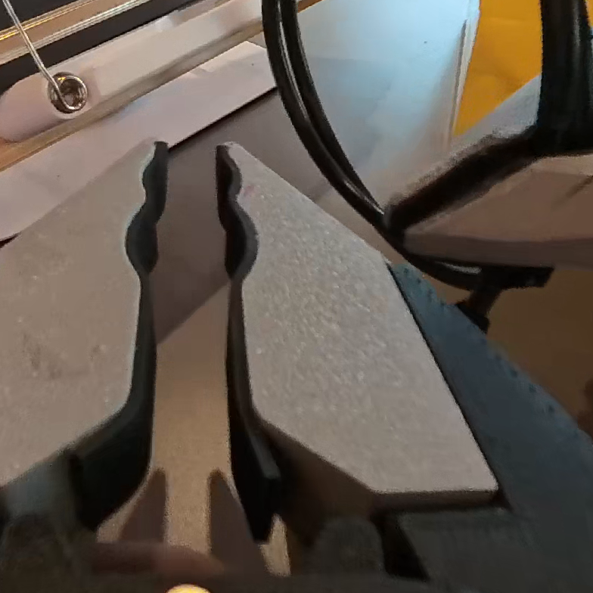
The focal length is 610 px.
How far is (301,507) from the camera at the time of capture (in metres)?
0.077

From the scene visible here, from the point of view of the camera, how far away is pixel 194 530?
18.0 centimetres

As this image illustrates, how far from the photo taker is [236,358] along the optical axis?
0.265ft

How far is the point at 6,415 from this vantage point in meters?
0.069

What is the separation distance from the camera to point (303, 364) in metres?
0.081

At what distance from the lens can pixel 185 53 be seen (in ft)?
0.602

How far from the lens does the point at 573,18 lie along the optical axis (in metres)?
0.109

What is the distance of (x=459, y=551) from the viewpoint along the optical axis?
0.067m

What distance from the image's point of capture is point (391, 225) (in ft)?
0.421
